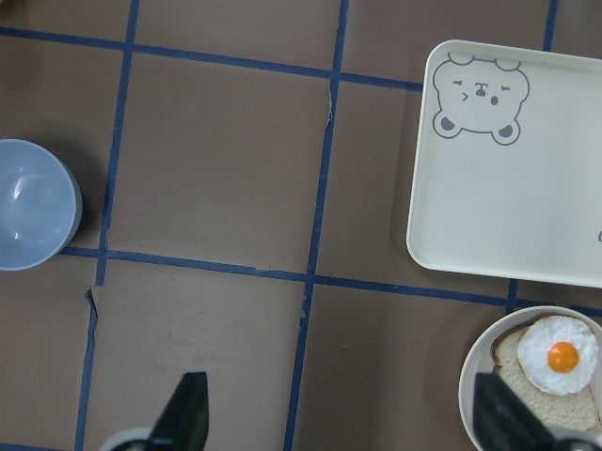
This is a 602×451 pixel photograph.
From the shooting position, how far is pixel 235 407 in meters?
0.505

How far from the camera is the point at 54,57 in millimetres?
496

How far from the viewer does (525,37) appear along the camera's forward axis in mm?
514

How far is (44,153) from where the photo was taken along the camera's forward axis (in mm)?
456

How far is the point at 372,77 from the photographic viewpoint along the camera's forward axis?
1.667 ft

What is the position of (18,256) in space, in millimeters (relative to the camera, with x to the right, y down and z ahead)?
(-311, 35, 470)

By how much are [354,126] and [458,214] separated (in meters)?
0.161

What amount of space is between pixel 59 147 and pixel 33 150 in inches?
1.60

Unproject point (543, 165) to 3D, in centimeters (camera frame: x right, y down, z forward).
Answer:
(28.2, -7.0, 51.5)

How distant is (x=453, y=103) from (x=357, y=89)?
0.374 feet

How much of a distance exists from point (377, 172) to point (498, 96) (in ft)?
0.553

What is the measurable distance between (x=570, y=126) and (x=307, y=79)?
317 millimetres

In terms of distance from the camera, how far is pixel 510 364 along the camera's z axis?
498mm

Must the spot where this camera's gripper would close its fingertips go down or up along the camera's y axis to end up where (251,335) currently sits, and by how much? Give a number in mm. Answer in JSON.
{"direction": "down", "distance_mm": 71}

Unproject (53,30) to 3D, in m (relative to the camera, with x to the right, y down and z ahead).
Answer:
(-0.289, -0.223, 0.496)

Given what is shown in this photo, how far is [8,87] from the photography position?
0.495 meters

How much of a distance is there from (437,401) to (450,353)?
0.059 metres

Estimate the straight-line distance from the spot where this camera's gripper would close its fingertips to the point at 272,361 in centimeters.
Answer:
36.4

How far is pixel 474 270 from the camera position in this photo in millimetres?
509

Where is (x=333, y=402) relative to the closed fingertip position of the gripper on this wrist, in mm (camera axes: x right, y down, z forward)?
(21, 150, 349)

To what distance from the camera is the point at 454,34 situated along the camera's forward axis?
0.511m

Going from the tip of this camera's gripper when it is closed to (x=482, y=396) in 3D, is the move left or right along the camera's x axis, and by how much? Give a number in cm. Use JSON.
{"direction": "right", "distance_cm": 4.4}
